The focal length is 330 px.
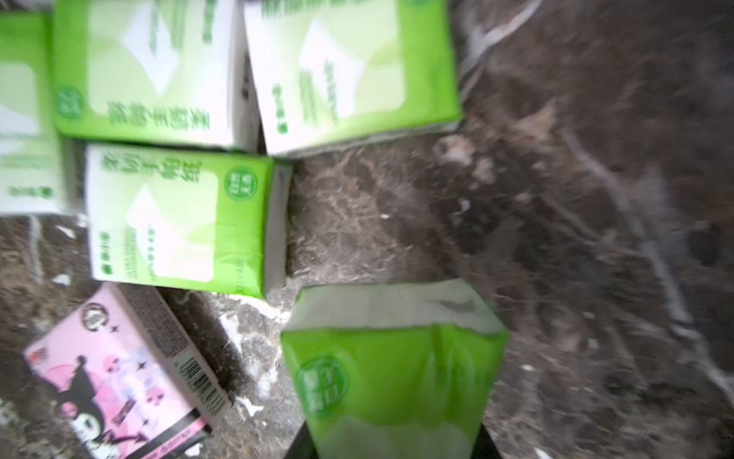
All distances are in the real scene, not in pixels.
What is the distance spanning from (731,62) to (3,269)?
1.124 feet

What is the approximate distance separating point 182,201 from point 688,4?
21.2 centimetres

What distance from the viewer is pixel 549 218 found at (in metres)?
0.138

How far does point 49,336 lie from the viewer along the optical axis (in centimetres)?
14.6

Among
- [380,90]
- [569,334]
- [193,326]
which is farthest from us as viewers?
[193,326]

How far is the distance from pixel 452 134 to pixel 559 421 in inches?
5.15

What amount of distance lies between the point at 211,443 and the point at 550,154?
20.5 centimetres

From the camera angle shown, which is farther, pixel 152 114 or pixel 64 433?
pixel 64 433

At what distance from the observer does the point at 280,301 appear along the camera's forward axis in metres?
0.159

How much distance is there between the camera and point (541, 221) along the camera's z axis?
0.455ft

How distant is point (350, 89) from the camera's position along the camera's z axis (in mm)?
116

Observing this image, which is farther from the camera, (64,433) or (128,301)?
(64,433)

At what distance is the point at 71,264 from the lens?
172mm

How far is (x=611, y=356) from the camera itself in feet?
0.460

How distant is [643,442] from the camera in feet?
0.465

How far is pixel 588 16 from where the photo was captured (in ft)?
0.420

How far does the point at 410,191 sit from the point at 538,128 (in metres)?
0.060

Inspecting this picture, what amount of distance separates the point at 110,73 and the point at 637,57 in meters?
0.205

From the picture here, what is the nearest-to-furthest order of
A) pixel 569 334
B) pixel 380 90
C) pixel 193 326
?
pixel 380 90, pixel 569 334, pixel 193 326

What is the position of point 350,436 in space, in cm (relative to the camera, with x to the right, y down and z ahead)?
(-0.3, 3.7, 6.5)

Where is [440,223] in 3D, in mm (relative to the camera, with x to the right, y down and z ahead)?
(33, -3, 145)

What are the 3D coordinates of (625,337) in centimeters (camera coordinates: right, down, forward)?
(11.4, 4.4, 13.9)

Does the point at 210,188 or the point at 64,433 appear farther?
the point at 64,433
